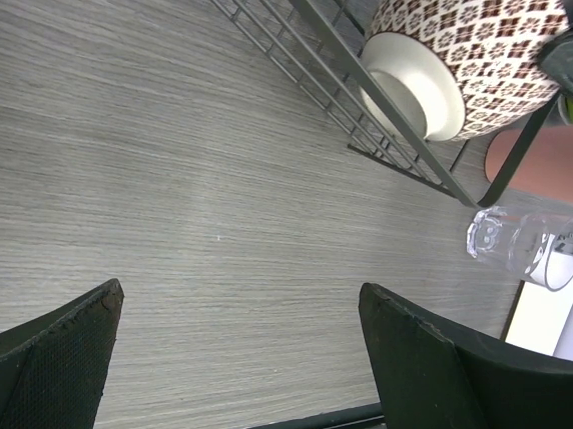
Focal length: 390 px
The bowl at (433,61) is to the right of the end effector, true? (Y/N) -> Y
Determine the axial distance between the fingertips and the bowl at (433,61). Measure in m. No need to be exact. -> around 0.10m
